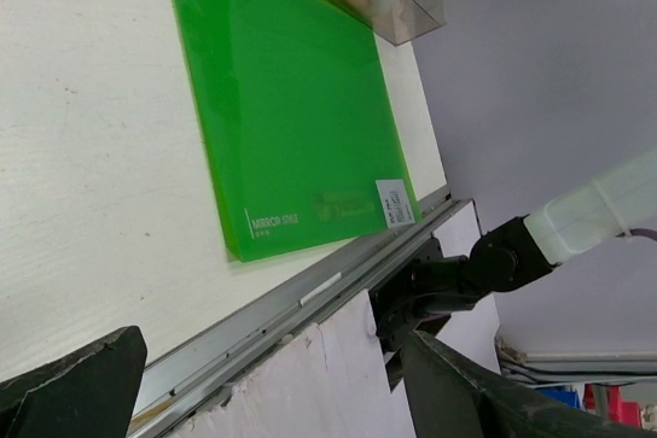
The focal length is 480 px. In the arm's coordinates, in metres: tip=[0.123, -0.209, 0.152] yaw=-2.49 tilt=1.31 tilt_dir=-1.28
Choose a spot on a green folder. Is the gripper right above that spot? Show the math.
Green folder: at (301, 136)
Going straight down, the gripper lands at: (55, 359)
Error right in the image: about 0.183 m
Error up in the image: about 0.205 m
Image right, in the arm's axes = (cos(yaw), sin(yaw)) = (cos(-2.49), sin(-2.49)) = (-0.795, -0.606)
Image up, in the arm's axes = (-sin(yaw), cos(yaw)) = (0.606, -0.795)
Move = error right * image right + error up * image up = 0.183 * (-0.795, -0.606) + 0.205 * (0.606, -0.795) = (-0.021, -0.274) m
Goal = tip + move = (0.123, -0.209) + (-0.021, -0.274) = (0.102, -0.483) m
Distance to move = sqrt((-0.021)^2 + (-0.274)^2) = 0.275 m
Lined up (within 0.02 m)? 0.275 >= 0.02, so no
